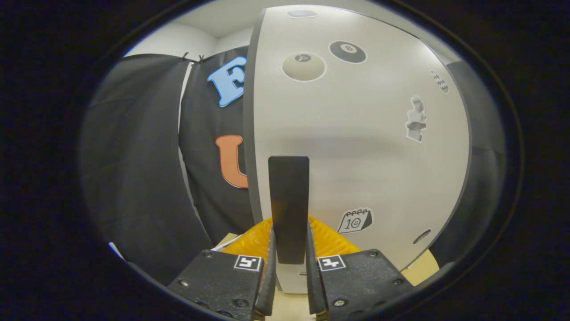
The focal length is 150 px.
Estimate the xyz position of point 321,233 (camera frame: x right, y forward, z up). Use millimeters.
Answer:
(26, 104, -62)

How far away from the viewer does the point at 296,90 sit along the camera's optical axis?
0.134m

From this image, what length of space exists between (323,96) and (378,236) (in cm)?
22.2

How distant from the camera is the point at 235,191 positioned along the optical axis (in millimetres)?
731

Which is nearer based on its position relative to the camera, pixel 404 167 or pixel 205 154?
pixel 404 167

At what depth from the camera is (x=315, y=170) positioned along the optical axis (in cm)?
15.0

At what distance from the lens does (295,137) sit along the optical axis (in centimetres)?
14.6

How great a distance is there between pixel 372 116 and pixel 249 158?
0.146 metres

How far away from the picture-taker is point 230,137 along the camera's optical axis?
705 millimetres

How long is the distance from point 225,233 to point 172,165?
0.596 meters

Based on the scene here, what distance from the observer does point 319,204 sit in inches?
6.26

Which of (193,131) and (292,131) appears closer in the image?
(292,131)

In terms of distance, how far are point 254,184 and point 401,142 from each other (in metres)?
0.183

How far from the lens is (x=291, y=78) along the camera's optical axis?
13.1 centimetres

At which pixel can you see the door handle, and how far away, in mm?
[288,205], 111 mm

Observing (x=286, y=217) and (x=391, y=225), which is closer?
(x=286, y=217)

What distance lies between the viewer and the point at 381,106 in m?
0.123

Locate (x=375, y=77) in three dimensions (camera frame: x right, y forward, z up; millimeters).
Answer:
(98, 114, 116)
